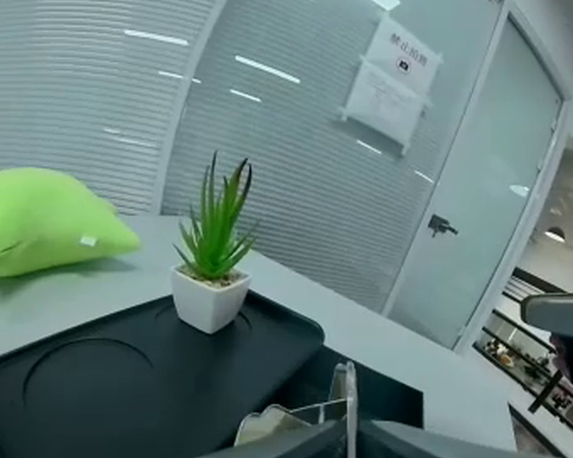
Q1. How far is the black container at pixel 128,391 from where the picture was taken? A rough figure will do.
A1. Roughly 13 cm.

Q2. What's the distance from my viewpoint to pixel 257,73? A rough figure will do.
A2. 83 cm.

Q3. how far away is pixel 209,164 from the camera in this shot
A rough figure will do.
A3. Roughly 87 cm from the viewpoint.

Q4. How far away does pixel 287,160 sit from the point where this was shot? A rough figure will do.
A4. I'd estimate 92 cm.

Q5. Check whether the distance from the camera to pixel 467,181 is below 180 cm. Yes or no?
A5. Yes.

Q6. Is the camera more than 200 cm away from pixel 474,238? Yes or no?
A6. No.

